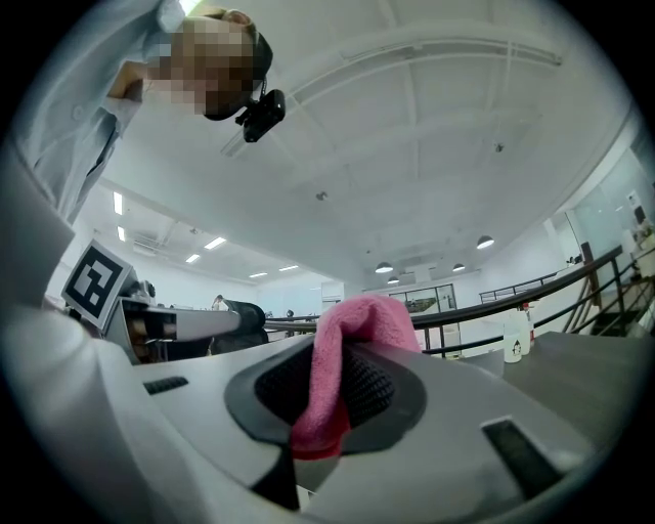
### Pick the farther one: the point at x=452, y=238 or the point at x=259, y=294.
the point at x=259, y=294

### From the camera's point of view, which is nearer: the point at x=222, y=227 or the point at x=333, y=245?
the point at x=222, y=227

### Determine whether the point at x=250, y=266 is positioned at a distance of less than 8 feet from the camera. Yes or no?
no

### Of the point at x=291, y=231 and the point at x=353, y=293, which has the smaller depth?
the point at x=291, y=231

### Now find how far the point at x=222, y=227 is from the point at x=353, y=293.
17.6 feet

